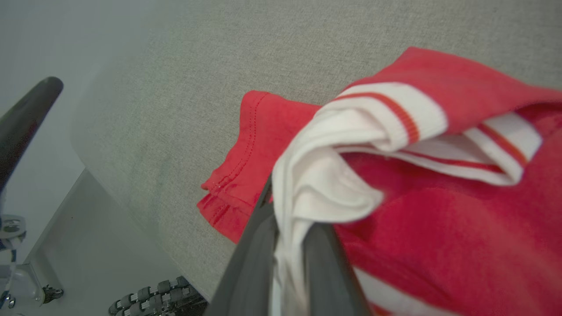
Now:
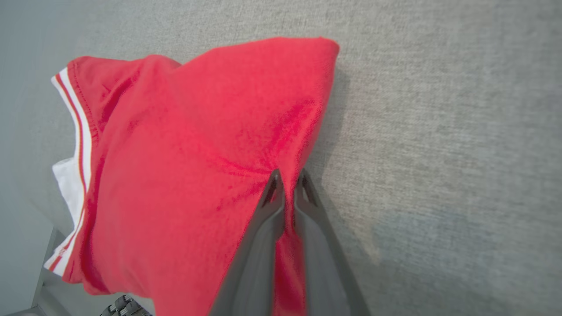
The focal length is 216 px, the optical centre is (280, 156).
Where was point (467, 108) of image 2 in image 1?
out of view
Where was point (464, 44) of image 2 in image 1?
out of view
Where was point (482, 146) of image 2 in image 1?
out of view
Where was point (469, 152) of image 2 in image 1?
out of view
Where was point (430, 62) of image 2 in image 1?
out of view
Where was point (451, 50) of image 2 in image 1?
out of view
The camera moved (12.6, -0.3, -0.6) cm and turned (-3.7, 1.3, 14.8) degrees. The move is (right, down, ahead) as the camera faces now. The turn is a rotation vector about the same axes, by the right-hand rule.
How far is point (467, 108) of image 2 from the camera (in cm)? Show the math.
Match in image 1: out of view, so can't triangulate
Depth ≈ 8.8 cm
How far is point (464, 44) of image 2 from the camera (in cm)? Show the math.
Match in image 1: out of view, so can't triangulate
Depth ≈ 9.2 cm
